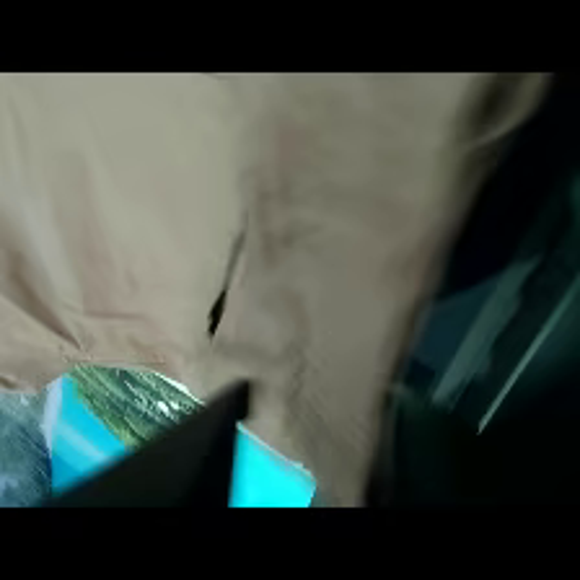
Give the depth of pixel (x=53, y=384) relative to the camera. Measure in centimeters. Return JSON. Answer: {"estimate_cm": 55.8}
what is distance of pixel (x=84, y=457) to the camera
Measure in centimeters. Return JSON. Answer: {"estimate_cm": 58.6}
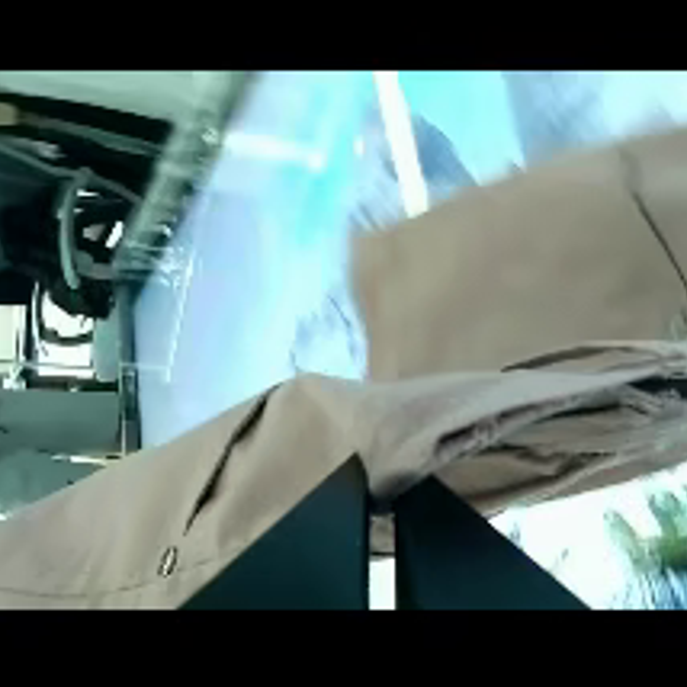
Give the depth of pixel (x=303, y=566) relative to the camera. Measure in centimeters. Return JSON. Answer: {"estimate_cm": 10.8}
what is distance of pixel (x=540, y=133) to the camera
Measure in centimeters. Return JSON. Answer: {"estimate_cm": 47.5}
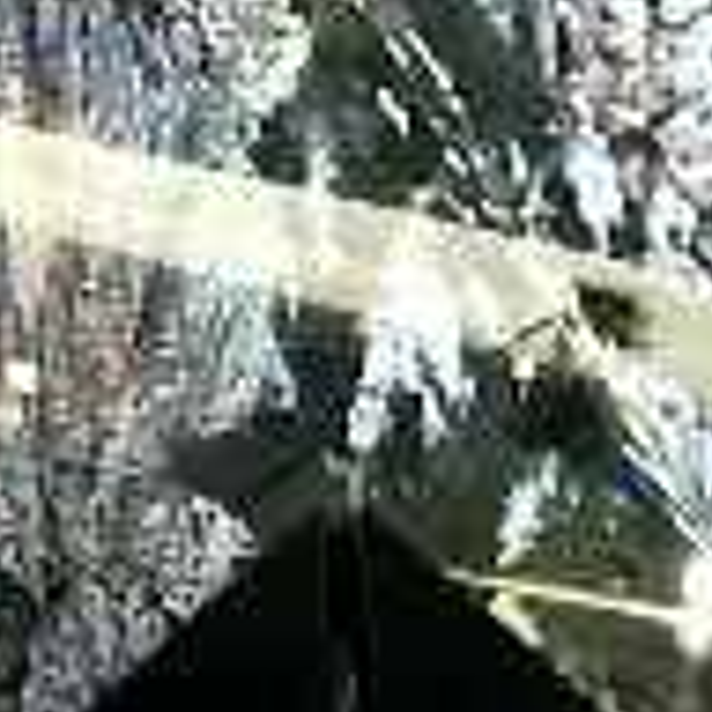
Give the depth of pixel (x=322, y=656) relative to the camera. Measure in centimeters. Return JSON. Answer: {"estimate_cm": 13.4}
what is distance of pixel (x=211, y=552) to the camera
Measure in centimeters. Return JSON. Answer: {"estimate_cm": 39.3}
